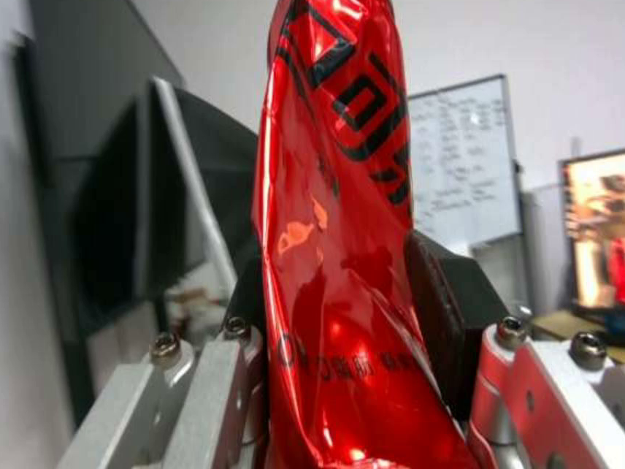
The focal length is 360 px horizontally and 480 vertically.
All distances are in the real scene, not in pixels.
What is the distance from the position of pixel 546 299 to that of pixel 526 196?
577 mm

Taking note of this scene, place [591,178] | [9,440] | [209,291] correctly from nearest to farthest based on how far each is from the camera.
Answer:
1. [9,440]
2. [591,178]
3. [209,291]

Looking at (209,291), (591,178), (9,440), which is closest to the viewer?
(9,440)

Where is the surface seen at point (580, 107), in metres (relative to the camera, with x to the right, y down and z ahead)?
(1.963, -0.697, 2.506)

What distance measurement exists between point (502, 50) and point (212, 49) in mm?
2036

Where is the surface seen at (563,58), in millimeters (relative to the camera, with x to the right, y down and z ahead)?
(1823, -957, 2491)

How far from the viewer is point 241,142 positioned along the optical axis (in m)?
1.115

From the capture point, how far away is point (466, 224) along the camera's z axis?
239.1 cm

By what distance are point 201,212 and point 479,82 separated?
6.991 feet

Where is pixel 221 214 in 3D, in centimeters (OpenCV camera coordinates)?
(-27.1, -4.5, 107.5)

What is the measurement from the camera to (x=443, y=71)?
8.097 ft

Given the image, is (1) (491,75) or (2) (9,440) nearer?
(2) (9,440)

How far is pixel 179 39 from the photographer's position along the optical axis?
2.432 meters

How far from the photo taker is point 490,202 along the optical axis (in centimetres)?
240.9

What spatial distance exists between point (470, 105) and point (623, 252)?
152.8cm

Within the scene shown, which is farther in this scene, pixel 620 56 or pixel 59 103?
pixel 620 56

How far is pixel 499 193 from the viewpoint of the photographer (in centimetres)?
241.6

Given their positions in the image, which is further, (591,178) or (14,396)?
(591,178)

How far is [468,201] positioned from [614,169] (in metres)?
1.375

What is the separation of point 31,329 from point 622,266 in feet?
5.004

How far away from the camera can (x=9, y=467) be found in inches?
24.08

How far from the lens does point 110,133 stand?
0.780 meters

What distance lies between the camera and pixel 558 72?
2.493 m
